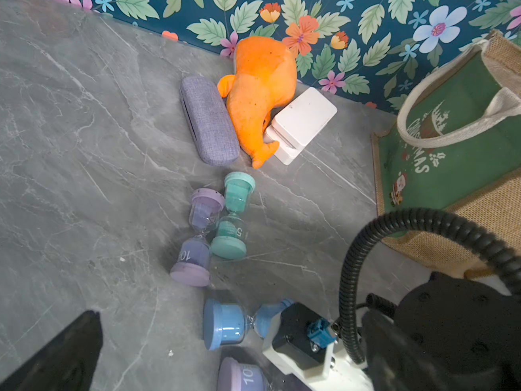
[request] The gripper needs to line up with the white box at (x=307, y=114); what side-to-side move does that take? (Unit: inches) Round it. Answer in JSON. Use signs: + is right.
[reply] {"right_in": 5}
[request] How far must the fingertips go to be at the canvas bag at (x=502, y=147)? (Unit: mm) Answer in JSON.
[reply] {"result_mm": 379}
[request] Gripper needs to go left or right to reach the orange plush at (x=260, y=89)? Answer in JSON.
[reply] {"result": "right"}
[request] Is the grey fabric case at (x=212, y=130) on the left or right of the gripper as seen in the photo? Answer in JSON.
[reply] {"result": "left"}
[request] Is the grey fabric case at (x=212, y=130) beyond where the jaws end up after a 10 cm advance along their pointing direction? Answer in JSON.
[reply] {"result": true}
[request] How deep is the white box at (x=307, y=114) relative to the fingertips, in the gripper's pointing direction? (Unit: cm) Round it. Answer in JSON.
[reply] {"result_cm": 38}
